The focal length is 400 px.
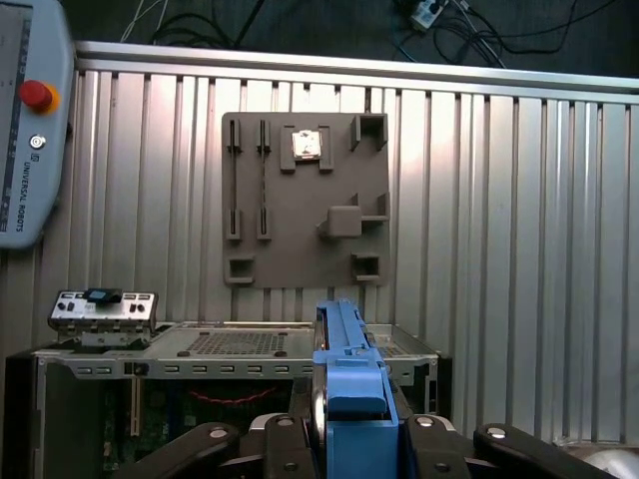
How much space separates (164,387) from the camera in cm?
46.0

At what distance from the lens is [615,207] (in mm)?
528

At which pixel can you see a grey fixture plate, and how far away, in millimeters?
(301,200), 490 millimeters

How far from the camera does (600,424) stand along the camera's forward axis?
1.705 ft

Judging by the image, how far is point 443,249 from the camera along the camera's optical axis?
51.1cm

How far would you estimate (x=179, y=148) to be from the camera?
19.36 inches

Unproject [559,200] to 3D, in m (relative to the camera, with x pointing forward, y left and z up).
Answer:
(0.523, -0.321, 0.059)

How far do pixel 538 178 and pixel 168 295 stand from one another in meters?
0.503

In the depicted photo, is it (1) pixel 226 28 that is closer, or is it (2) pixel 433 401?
(2) pixel 433 401

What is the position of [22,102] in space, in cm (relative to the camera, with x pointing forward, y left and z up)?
(44.4, 33.8, 16.2)

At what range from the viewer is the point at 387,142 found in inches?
20.01

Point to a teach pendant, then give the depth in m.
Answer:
[30,120], 0.444 m

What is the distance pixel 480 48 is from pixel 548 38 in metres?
0.261

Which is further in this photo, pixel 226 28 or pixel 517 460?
pixel 226 28

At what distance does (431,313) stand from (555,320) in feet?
0.555

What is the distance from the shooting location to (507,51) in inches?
55.38

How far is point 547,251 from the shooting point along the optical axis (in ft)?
1.706

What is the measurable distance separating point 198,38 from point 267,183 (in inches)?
43.86

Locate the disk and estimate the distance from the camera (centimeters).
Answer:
(349, 383), 12.0 centimeters
